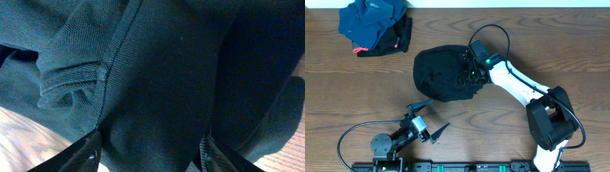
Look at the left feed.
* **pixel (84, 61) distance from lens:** 0.094 m
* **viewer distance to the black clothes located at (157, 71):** 0.088 m
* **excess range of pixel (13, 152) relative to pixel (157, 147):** 0.197 m
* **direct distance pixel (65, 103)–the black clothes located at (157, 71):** 0.070 m
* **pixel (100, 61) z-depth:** 0.092 m
